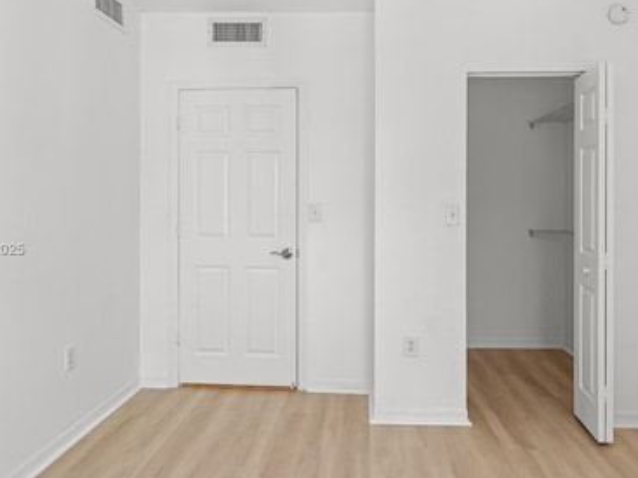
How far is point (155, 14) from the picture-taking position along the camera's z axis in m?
4.08

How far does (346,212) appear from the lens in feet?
12.9

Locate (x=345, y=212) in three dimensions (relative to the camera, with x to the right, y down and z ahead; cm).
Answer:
(20, -19, 395)

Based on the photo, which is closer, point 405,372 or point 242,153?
point 405,372

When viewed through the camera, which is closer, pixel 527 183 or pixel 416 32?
pixel 416 32

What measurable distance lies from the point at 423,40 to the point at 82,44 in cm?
201

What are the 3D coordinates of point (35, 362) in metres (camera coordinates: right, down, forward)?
(-1.40, 0.62, 2.81)

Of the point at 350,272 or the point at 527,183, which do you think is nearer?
the point at 350,272

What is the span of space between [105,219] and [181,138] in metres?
0.89

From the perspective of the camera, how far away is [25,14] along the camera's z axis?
276cm

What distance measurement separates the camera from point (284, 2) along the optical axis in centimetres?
377

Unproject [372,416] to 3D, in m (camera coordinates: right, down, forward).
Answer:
(0.35, 1.11, 3.36)

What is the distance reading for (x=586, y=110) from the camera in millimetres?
3100

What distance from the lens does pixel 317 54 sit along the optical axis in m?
3.94

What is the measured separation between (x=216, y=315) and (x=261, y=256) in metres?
0.56

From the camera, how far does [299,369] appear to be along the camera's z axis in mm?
3988

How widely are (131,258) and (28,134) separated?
4.46 feet

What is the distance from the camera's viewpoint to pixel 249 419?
3.42m

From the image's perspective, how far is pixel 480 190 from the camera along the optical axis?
5.26 meters

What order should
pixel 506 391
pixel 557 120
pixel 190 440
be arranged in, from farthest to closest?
1. pixel 557 120
2. pixel 506 391
3. pixel 190 440

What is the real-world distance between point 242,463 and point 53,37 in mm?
2435

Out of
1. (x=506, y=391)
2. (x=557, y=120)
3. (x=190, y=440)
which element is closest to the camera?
(x=190, y=440)

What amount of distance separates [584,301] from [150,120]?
324 cm
